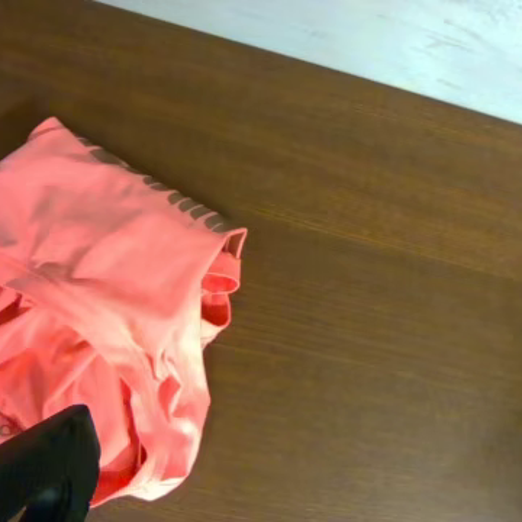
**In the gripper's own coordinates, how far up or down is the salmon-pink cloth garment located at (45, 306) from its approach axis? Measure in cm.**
It's 7.5cm down.

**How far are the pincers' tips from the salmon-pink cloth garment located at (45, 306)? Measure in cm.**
25.1cm from the fingertips.

